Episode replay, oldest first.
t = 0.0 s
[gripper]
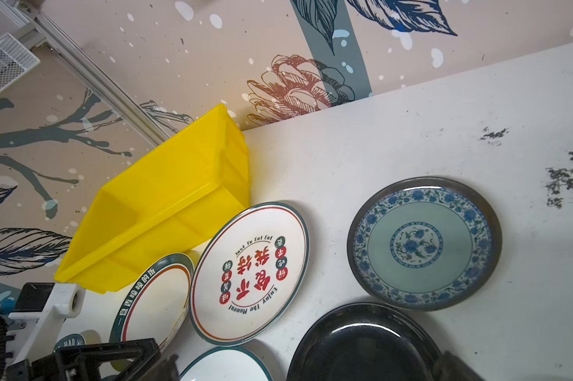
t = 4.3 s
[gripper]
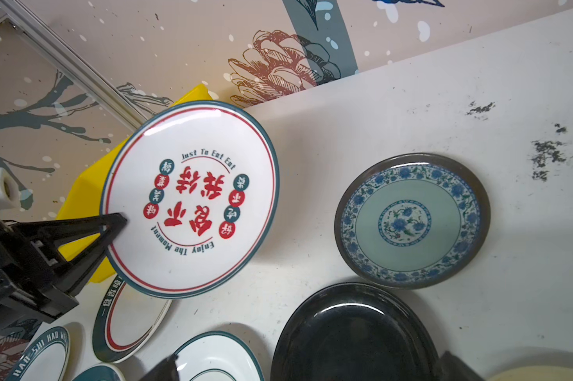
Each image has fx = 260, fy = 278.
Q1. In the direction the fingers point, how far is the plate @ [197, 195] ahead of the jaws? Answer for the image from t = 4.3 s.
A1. Approx. 0.193 meters

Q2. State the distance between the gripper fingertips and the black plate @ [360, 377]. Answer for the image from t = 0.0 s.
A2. Approx. 0.177 meters

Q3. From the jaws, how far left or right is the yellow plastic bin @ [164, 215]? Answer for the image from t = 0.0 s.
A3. 0.233 meters left

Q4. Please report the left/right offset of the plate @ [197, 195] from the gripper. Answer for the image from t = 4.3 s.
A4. 0.120 meters left

